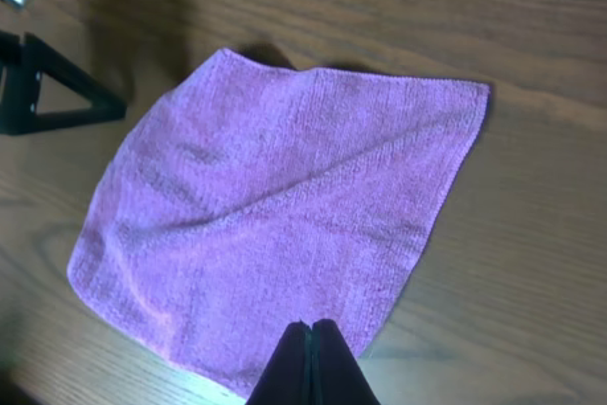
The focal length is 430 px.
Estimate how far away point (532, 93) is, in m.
0.303
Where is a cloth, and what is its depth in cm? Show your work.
Position in the image: (275, 184)
Edge pixels: (190, 369), (329, 69)
Size in pixels = sqrt((329 - 190)^2 + (369 - 69)^2) = 331 px
True size: about 28.1 cm
Depth = focal length * true size / size in pixels = 430 * 28.1 / 331 = 36.5 cm
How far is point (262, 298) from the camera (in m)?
0.357
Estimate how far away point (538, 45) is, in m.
0.302
